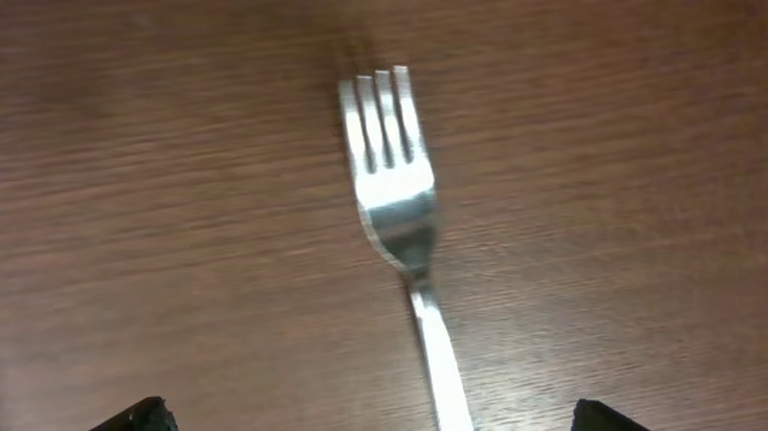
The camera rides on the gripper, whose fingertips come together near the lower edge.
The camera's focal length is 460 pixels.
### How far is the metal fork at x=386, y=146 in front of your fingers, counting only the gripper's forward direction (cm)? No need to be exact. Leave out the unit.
9

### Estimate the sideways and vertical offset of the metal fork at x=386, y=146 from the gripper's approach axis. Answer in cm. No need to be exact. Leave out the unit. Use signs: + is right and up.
[1, 4]

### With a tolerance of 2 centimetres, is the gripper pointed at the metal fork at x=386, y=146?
No

